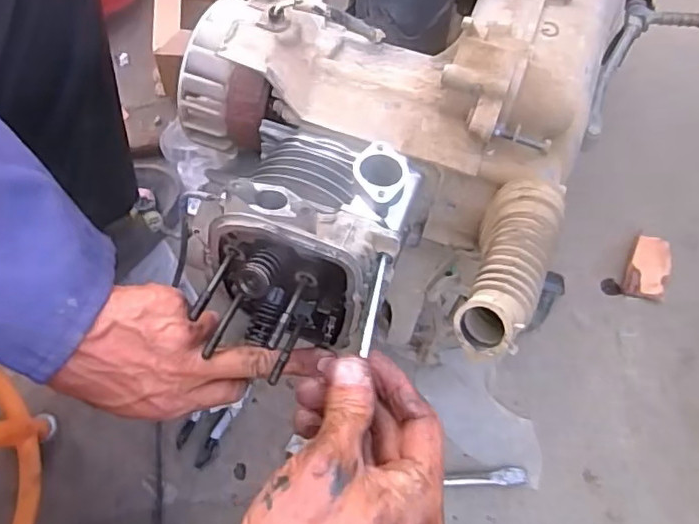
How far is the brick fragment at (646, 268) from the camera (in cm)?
69.9
